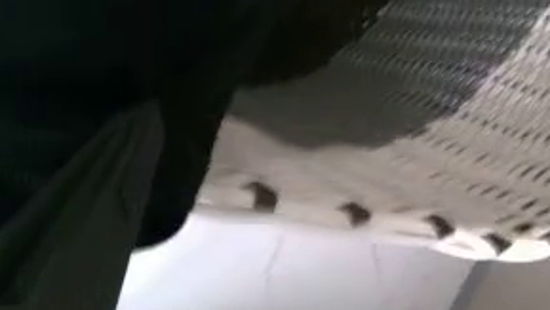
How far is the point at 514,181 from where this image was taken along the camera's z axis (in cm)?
29.3

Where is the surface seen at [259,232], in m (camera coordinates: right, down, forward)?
(-0.015, 0.089, 0.718)

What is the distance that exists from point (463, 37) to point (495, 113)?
10.1 cm

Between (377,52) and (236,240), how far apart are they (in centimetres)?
30.3

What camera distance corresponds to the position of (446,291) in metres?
0.944

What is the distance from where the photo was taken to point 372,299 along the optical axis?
0.855 m

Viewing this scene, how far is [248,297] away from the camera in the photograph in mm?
738

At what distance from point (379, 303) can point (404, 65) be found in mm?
496

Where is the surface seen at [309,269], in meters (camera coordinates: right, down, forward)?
(0.044, 0.141, 0.775)

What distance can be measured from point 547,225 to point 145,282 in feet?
1.602

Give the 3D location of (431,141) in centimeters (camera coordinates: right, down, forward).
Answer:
(9.2, -0.8, 35.5)

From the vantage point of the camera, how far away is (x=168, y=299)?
68.0 cm

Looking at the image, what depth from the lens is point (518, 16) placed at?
42.9cm

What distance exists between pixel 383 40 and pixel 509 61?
0.410 ft

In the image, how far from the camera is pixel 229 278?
713mm

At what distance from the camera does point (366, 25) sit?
0.533 m

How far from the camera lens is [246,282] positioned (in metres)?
0.729
